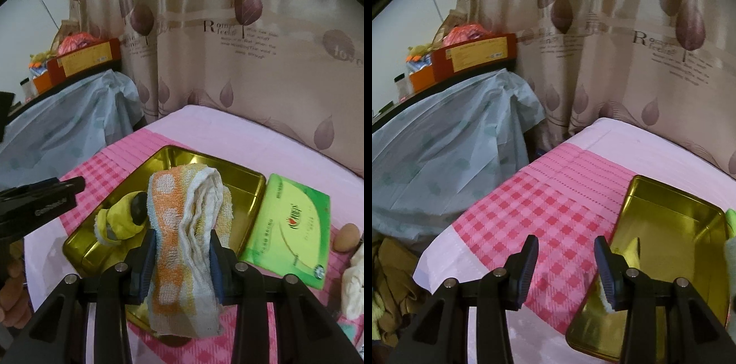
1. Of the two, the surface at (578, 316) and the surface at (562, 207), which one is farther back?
surface at (562, 207)
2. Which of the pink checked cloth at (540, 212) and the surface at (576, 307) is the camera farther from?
pink checked cloth at (540, 212)
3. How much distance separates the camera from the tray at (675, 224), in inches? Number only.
8.6
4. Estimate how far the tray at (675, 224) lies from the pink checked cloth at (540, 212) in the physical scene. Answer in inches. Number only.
8.5
